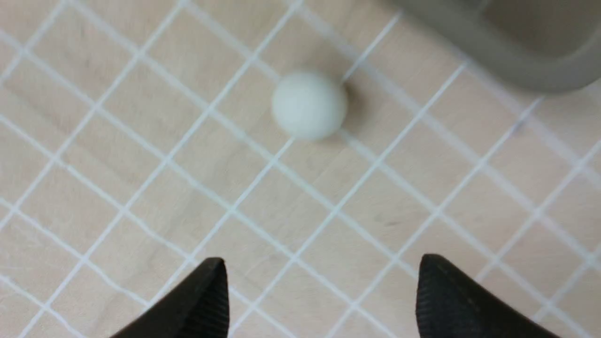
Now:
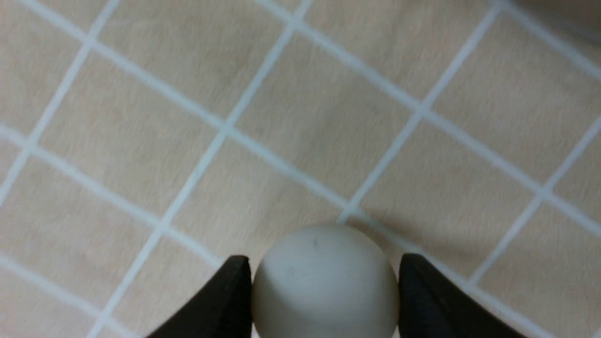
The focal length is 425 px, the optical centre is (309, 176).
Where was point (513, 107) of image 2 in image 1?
[412, 59]
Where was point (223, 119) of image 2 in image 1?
[254, 47]
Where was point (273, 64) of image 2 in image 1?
[285, 19]
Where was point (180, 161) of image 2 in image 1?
[226, 68]
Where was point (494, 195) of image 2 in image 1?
[398, 108]
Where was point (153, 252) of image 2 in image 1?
[205, 120]
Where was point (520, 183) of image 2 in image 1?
[412, 103]
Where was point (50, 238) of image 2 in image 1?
[145, 105]
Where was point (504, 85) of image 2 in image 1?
[408, 47]
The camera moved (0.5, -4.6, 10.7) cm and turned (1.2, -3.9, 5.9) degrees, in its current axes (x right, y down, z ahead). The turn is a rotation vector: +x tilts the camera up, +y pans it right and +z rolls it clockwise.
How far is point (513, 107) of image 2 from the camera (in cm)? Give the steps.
Match in image 1: (412, 59)
Lens distortion: small
Corrected for the turn = (412, 59) rotated by (-1.2, 3.9, -5.9) degrees = (430, 55)
Shift in x = 430 − 513 = -83 px
Pixels from centre = 430 − 309 = 121 px
Depth = (focal length × move right − pixels from centre × move ahead) / shift = (425 × 0.5 − 121 × 10.7) / (-83) = (212.5 − 1294.7) / (-83) = -1082.2 / (-83) = 13.0 cm
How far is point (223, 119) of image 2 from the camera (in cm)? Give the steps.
Match in image 1: (254, 47)
Lens distortion: small
Corrected for the turn = (254, 47) rotated by (-1.2, 3.9, -5.9) degrees = (271, 62)
Shift in y = 62 − 119 = -57 px
Pixels from centre = 62 − 176 = -114 px
Depth = (focal length × move down − pixels from centre × move ahead) / shift = (425 × (-4.6) − (-114) × 10.7) / (-57) = (-1955 − (-1219.8)) / (-57) = -735.2 / (-57) = 12.9 cm
